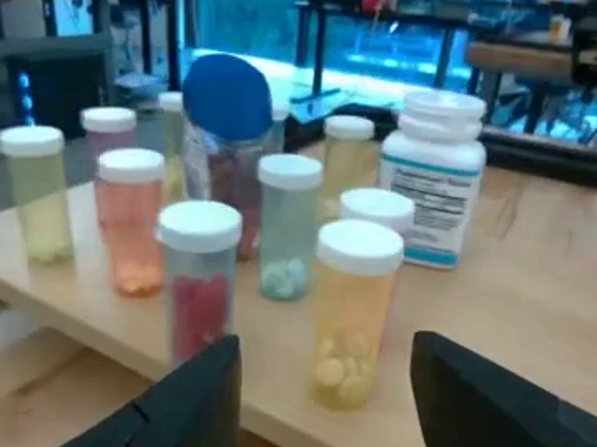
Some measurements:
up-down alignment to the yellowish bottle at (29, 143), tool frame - 2.5 cm up
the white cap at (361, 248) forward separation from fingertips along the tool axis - 5.8 cm
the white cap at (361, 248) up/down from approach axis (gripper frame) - 0.5 cm up
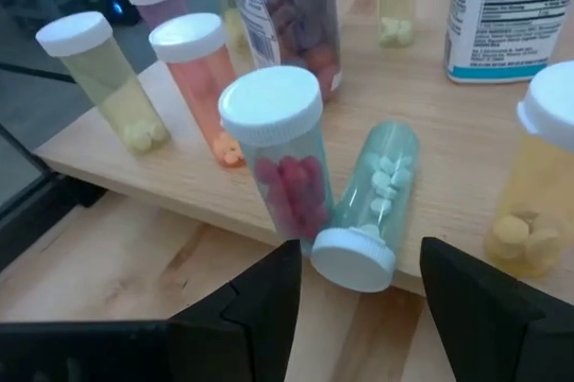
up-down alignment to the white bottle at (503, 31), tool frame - 7.3 cm up
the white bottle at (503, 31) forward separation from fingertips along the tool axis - 7.8 cm
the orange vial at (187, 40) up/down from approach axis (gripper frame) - 6.5 cm up
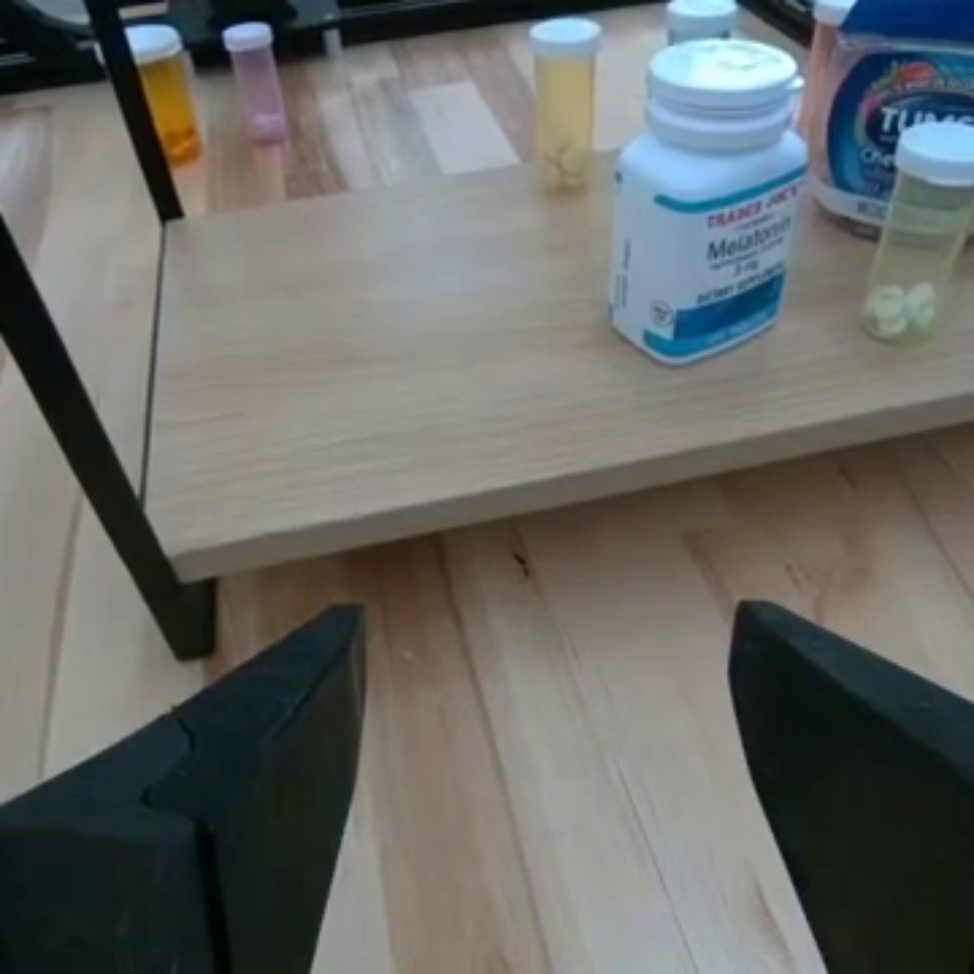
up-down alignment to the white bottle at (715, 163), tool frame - 5.5 cm up
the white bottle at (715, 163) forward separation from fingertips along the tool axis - 15.6 cm
